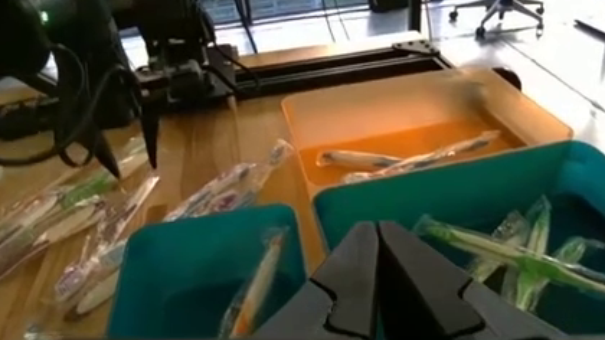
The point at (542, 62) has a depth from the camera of 266.1 cm.
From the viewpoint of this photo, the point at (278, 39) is 328.7 cm away.
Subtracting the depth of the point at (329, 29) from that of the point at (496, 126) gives -282.6 cm.
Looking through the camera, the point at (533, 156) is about 39.8 cm away.
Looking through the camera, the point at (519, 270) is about 33.8 cm away.
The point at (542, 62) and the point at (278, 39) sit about 173.8 cm from each other.
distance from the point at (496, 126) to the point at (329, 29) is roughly 298.8 cm
